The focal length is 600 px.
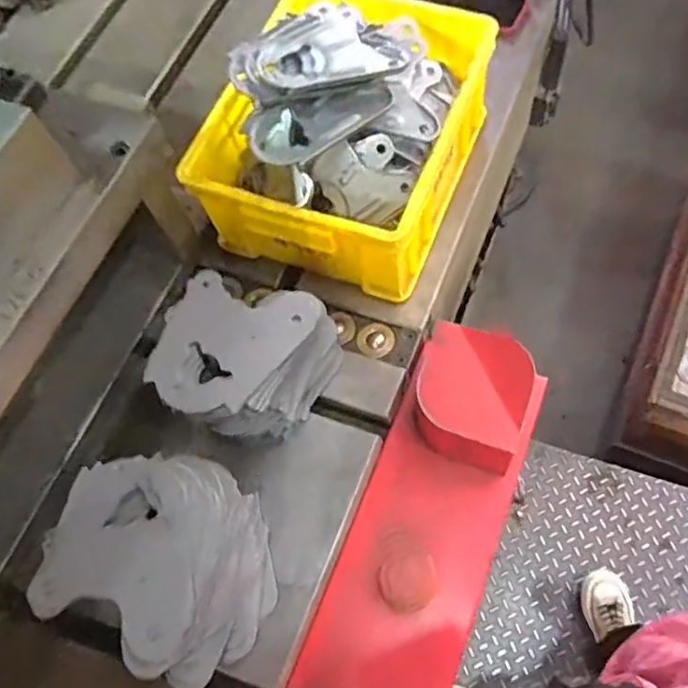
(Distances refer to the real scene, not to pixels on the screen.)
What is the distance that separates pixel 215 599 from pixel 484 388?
328mm

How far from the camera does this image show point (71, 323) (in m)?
0.73

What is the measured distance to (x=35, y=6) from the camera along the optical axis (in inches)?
42.48

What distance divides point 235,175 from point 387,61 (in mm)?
218

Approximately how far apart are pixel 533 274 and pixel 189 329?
1802 mm

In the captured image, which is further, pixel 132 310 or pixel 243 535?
pixel 132 310

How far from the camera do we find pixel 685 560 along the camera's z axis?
1.28m

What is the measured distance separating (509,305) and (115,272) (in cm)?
170.8

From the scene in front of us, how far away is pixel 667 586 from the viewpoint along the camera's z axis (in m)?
1.25

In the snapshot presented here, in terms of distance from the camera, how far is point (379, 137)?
0.70 m

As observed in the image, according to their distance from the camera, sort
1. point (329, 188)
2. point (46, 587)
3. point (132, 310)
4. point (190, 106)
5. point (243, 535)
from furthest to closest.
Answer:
point (190, 106) > point (132, 310) > point (329, 188) > point (243, 535) > point (46, 587)

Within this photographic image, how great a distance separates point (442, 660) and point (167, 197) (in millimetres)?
579

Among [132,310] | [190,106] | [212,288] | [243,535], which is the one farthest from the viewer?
[190,106]

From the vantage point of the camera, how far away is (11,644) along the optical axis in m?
0.63

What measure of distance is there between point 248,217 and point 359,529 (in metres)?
0.35

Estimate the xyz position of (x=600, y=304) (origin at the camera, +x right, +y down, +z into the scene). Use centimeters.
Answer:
(93.4, -13.2, 209.3)

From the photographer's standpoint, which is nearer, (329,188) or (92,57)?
(329,188)

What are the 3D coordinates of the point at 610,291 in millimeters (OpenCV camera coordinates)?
(960, -177, 2078)

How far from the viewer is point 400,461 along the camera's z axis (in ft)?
2.17

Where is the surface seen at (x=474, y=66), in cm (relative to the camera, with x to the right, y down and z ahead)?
(16.8, -33.3, 77.1)

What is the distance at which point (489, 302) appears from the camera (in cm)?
223.3

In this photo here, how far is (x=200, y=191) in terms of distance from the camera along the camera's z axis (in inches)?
27.64

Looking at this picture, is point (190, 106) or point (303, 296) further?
point (190, 106)
